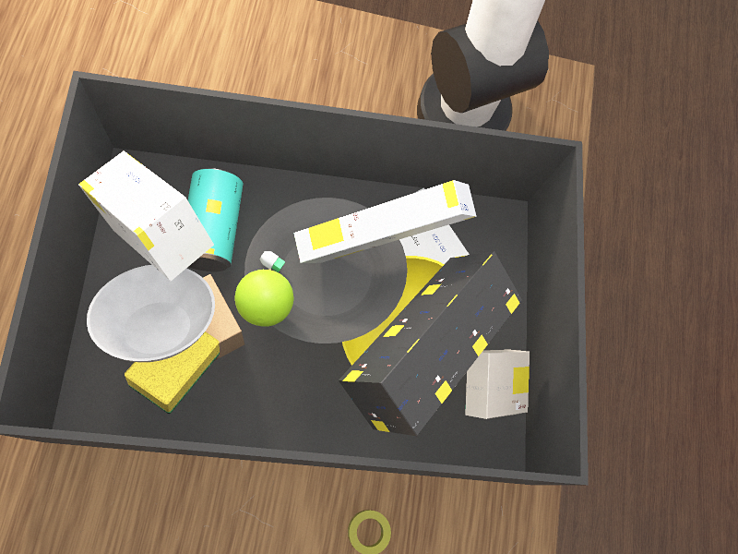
How far is the sponge seen at (x=172, y=373) from me, looking through this camera? Tell me briefly. In camera coordinates, the sponge seen at (x=172, y=373) has a depth of 715 millimetres.
Tell me the distance from the viewpoint to the bowl seen at (x=150, y=314). Tell me briefly. The camera is separated from the bowl seen at (x=150, y=314) by 739 millimetres.
How much more remote from the camera is pixel (x=714, y=42) than pixel (x=399, y=258)? Tell me briefly. From the camera, pixel (x=714, y=42) is more distant than pixel (x=399, y=258) by 1199 millimetres.
Quick one: pixel (x=732, y=21) nearer the lens than pixel (x=113, y=372)? no
Between pixel (x=299, y=283) and pixel (x=605, y=66), which is at greater depth? Tell me briefly. Between pixel (x=605, y=66) and pixel (x=299, y=283), the one that lies farther from the camera is pixel (x=605, y=66).
Can you tell if the box seen at (x=498, y=384) is more than 2000 millimetres away from the camera? no
Could you estimate how far pixel (x=74, y=222) is from the camera? Tell me briefly. Measured from the camera, pixel (x=74, y=222) is 799 millimetres away.
